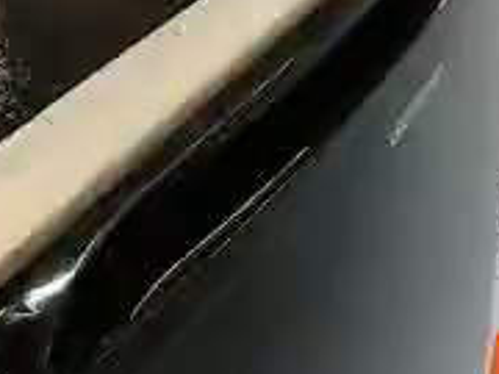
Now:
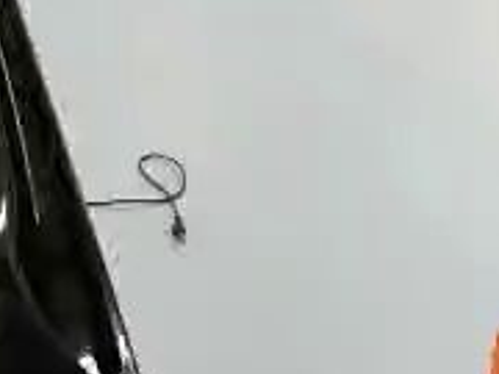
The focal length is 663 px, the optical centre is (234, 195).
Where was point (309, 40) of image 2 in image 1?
out of view
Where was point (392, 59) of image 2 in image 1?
out of view
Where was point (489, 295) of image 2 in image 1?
out of view
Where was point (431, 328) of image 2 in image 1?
out of view
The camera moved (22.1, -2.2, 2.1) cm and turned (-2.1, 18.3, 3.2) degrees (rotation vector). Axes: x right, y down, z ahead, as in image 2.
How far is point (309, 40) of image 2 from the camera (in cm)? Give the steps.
In image 1: out of view, so can't triangulate
Depth ≈ 190.8 cm
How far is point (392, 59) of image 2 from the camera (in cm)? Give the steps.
In image 1: out of view, so can't triangulate
Depth ≈ 183.6 cm
